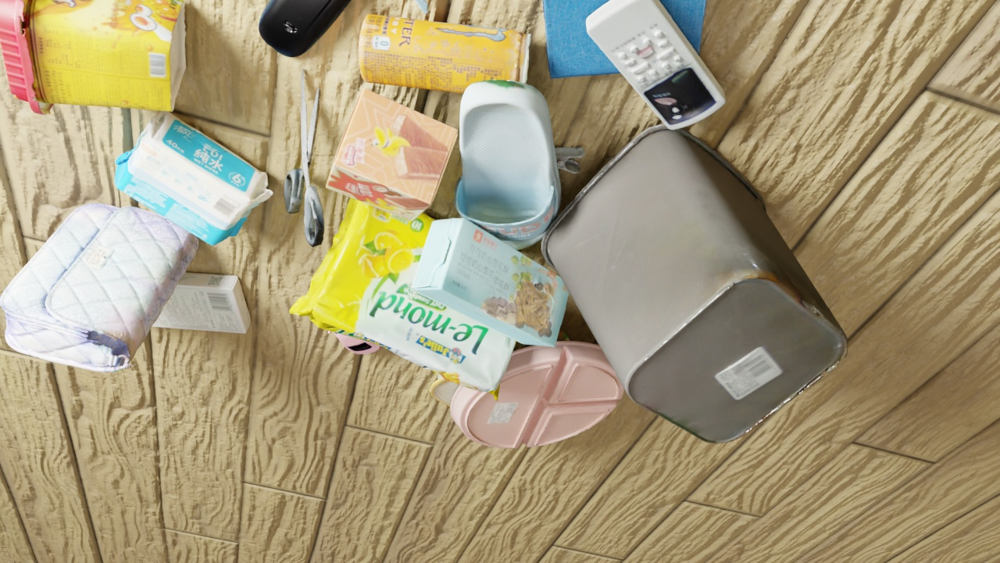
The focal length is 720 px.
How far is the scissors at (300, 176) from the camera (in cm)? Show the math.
Opposite edges: (302, 71), (308, 243)
Real size across the line of sight ≈ 17.3 cm
Size in the image = √((308 - 302)² + (243 - 71)²) = 172 px
Depth = focal length × real size / size in the image = 720 × 17.3 / 172 = 72.4 cm
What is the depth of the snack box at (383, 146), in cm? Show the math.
Opposite edges: (342, 136), (442, 176)
Real size across the line of sight ≈ 10.2 cm
Size in the image = √((442 - 342)² + (176 - 136)²) = 108 px
Depth = focal length × real size / size in the image = 720 × 10.2 / 108 = 68.0 cm
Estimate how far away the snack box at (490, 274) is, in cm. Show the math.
Opposite edges: (422, 248), (563, 316)
Real size across the line of sight ≈ 16.0 cm
Size in the image = √((563 - 422)² + (316 - 248)²) = 157 px
Depth = focal length × real size / size in the image = 720 × 16.0 / 157 = 73.4 cm
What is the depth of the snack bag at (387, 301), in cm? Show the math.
Opposite edges: (317, 269), (514, 348)
Real size across the line of sight ≈ 23.2 cm
Size in the image = √((514 - 317)² + (348 - 269)²) = 212 px
Depth = focal length × real size / size in the image = 720 × 23.2 / 212 = 78.8 cm
